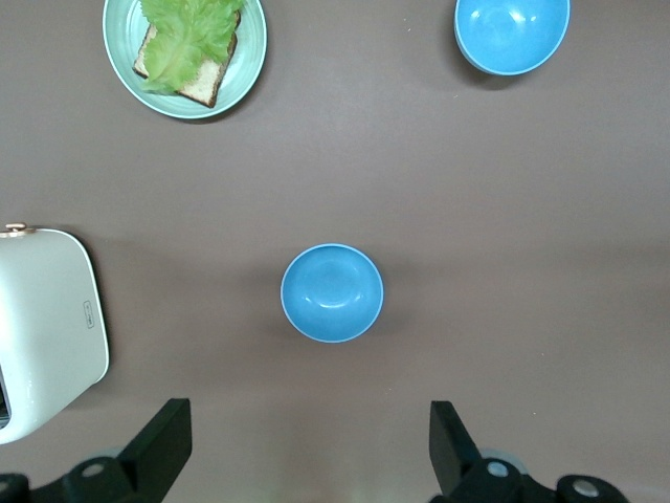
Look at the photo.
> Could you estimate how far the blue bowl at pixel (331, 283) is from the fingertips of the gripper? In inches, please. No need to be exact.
16 in
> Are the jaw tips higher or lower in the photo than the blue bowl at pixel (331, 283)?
lower
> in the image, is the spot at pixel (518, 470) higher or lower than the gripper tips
lower
